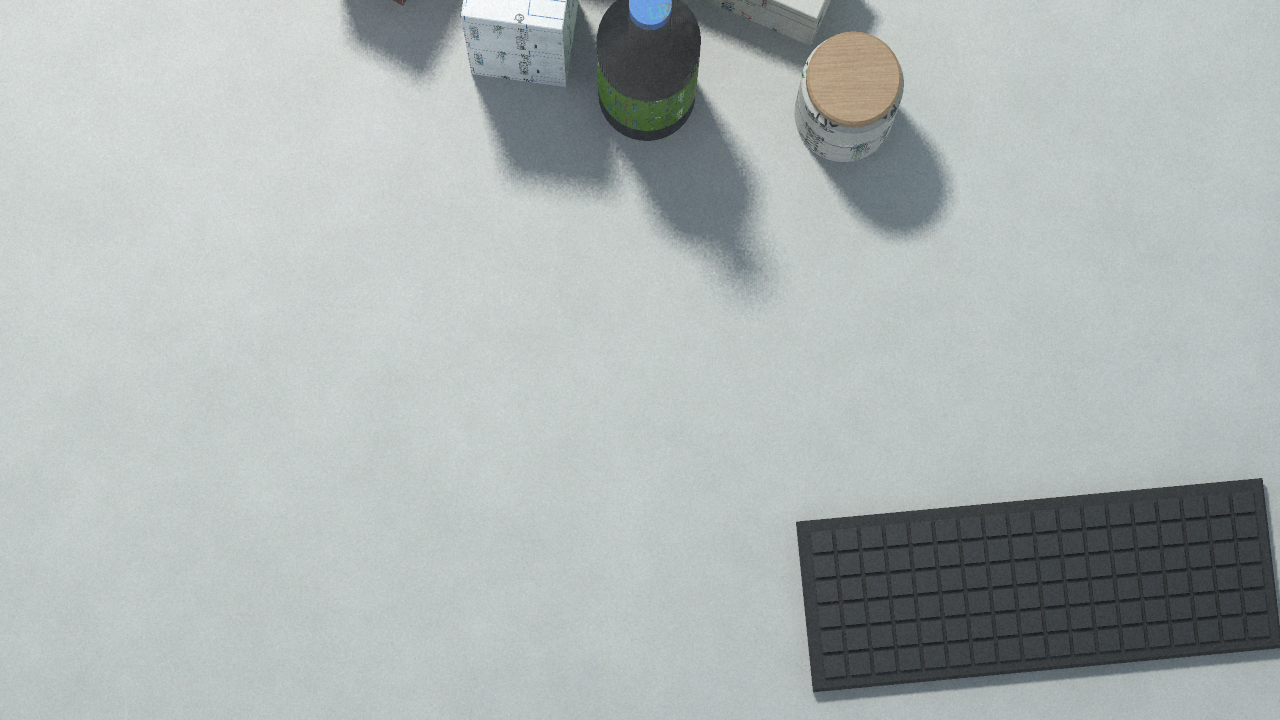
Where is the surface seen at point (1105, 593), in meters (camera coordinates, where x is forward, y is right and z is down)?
(2.858, 0.354, 0.177)

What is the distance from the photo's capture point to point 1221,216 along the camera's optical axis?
2.916 meters

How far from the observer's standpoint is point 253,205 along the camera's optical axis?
114.66 inches

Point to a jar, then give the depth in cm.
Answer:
[848,96], 278.6 cm

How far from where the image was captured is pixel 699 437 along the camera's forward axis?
2.890 metres

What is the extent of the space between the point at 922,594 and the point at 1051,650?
106 millimetres

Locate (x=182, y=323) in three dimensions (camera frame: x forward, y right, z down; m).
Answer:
(2.899, -0.352, -0.028)

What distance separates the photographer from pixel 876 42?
2.792 meters

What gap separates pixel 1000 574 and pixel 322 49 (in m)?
0.663

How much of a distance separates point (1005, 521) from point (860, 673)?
160mm

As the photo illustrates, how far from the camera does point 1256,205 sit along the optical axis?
2.917 m

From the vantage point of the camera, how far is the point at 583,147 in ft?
9.581

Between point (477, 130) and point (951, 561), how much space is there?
1.624 feet

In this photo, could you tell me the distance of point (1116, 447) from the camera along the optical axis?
9.484 feet

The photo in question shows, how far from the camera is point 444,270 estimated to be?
9.535 feet
